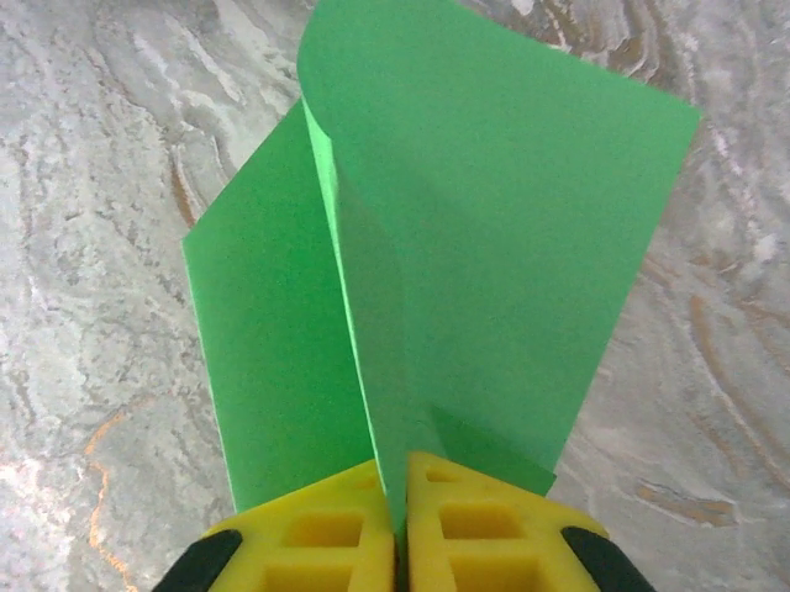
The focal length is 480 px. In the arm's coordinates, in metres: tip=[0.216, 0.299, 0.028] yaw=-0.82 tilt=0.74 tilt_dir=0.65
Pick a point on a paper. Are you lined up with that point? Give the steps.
Paper: pixel (491, 172)
Spot straight below the gripper: (397, 475)
Error right in the picture ≈ 0.024 m
Error up in the picture ≈ 0.070 m
Picture right, in the arm's axes = (cos(yaw), sin(yaw)) = (cos(-0.82), sin(-0.82)) = (0.682, -0.731)
Picture up, in the arm's axes = (-sin(yaw), cos(yaw)) = (0.731, 0.682)
Move = error right × picture right + error up × picture up = 0.024 × (0.682, -0.731) + 0.070 × (0.731, 0.682) = (0.068, 0.030) m
Target = tip + move = (0.216, 0.299) + (0.068, 0.030) = (0.284, 0.329) m
Distance to move = √(0.068² + 0.030²) = 0.074 m
Lined up (within 0.02 m)? 0.074 ≥ 0.02, so no
